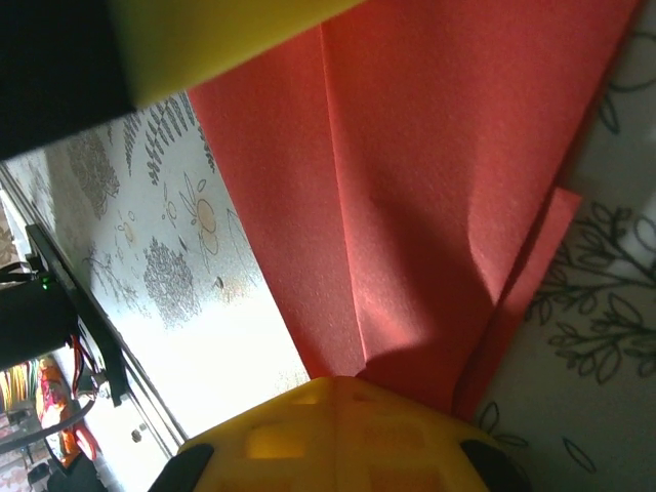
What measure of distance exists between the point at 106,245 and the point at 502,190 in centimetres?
21.8

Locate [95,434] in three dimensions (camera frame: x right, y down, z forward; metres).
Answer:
(-0.317, 0.254, 0.532)

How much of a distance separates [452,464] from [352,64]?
0.207 ft

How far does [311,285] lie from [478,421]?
43mm

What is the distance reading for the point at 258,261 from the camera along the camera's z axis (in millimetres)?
101

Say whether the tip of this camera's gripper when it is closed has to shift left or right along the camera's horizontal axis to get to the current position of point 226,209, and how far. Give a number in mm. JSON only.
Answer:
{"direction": "left", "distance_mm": 30}

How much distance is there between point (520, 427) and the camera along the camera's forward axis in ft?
0.209

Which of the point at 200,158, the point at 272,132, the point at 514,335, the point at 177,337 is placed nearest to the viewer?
the point at 514,335

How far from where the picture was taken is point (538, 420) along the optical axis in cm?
6.1

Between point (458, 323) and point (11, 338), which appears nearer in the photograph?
point (458, 323)

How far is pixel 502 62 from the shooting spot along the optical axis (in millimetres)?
49

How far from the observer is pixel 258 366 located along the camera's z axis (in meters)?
0.125

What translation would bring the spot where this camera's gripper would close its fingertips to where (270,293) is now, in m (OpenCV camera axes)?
(-0.017, -0.023, 0.014)

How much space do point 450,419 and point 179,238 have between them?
107mm

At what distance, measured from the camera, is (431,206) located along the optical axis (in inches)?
2.46

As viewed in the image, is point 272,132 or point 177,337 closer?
point 272,132

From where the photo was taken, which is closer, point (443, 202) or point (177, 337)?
point (443, 202)

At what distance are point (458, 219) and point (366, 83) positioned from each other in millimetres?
26

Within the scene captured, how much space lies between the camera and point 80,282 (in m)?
0.305

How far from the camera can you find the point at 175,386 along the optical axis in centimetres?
19.9

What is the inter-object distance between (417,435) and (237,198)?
6.6cm

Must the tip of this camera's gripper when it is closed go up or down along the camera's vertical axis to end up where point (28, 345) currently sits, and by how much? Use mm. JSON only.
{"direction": "down", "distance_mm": 41}

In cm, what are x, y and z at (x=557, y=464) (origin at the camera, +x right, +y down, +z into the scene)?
(3.5, 3.4, 6.1)

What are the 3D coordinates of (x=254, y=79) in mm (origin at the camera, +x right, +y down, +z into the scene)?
(-16, -35, 83)

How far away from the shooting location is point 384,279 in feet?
0.241

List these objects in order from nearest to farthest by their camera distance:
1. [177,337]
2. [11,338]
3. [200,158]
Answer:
[200,158] → [177,337] → [11,338]

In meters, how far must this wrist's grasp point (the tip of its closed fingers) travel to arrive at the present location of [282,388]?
0.030
